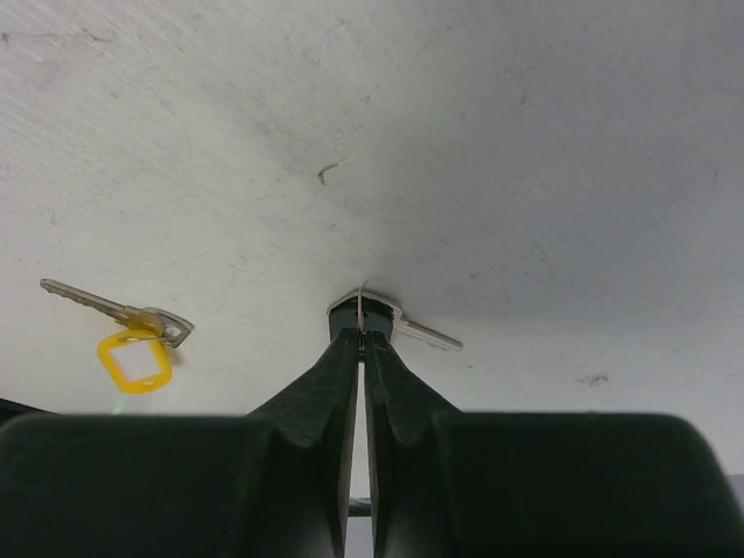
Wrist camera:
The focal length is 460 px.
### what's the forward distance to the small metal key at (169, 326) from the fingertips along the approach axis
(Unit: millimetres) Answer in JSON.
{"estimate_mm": 20}

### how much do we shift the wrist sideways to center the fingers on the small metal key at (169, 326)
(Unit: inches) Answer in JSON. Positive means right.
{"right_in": -3.0}

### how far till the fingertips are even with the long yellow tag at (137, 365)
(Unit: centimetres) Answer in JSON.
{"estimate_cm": 1.4}

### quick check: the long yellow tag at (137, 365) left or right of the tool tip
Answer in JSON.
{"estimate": "left"}

